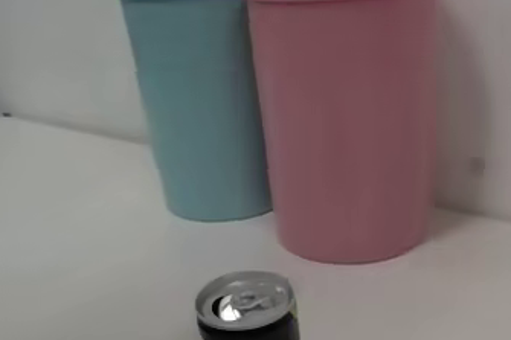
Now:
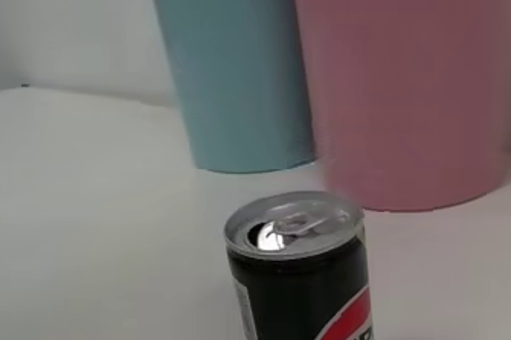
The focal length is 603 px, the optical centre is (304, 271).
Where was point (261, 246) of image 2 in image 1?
[221, 316]
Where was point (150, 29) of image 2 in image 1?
[129, 78]
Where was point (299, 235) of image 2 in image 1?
[249, 309]
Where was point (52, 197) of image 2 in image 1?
[40, 236]
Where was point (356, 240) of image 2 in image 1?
[289, 314]
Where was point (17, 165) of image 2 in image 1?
[6, 201]
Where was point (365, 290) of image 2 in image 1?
out of view
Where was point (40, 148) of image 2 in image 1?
[26, 185]
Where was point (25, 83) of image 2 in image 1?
[6, 112]
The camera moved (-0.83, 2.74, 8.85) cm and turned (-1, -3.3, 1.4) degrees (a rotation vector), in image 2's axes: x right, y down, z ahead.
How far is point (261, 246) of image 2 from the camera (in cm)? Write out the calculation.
In image 1: (221, 316)
Lens distortion: small
With the camera's turn undone = (221, 316) rotated by (1, 3.3, -1.4) degrees = (257, 307)
Parallax in y = 307 − 246 = 61 px
Pixels from centre = 307 − 271 = 36 px
Depth = (focal length × move down − pixels from centre × move ahead) ÷ parallax = (603 × 2.74 − 36 × 8.85) ÷ 61 = (1652.22 − 318.6) ÷ 61 = 1333.62 ÷ 61 = 21.9 cm
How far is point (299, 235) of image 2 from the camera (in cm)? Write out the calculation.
In image 1: (249, 309)
Lens distortion: small
With the camera's turn undone = (249, 309) rotated by (1, 3.3, -1.4) degrees = (285, 299)
Parallax in y = 299 − 235 = 64 px
Pixels from centre = 299 − 271 = 28 px
Depth = (focal length × move down − pixels from centre × move ahead) ÷ parallax = (603 × 2.74 − 28 × 8.85) ÷ 64 = (1652.22 − 247.8) ÷ 64 = 1404.42 ÷ 64 = 21.9 cm
